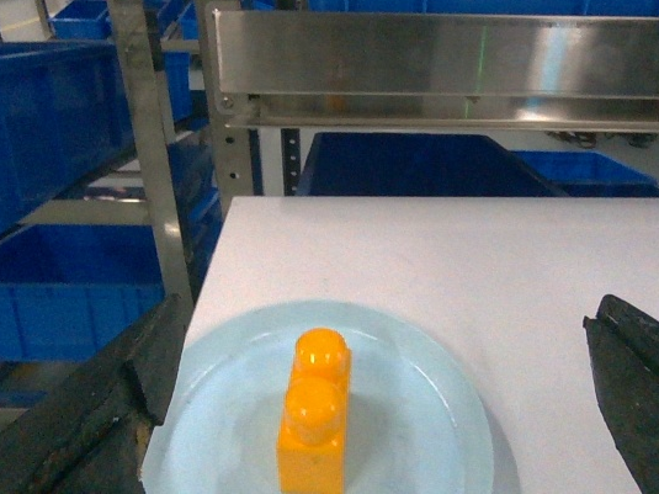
Would the gripper's fingertips be past the orange-yellow hard plastic block at (312, 437) after a 33mm push forward?
=> No
Please indicate whether the gripper jaws are to the right or left of the pale blue plate at (419, 437) in the image.
=> Left
Horizontally in the frame, is the hand to the right or left of the orange-yellow hard plastic block at (312, 437)?
=> Right
